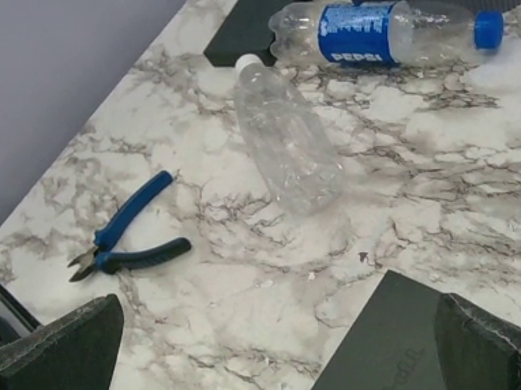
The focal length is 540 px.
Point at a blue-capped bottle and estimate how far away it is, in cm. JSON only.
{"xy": [415, 33], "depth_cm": 48.2}
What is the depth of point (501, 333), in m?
0.110
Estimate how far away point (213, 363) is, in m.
0.440
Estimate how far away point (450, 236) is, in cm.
40.2
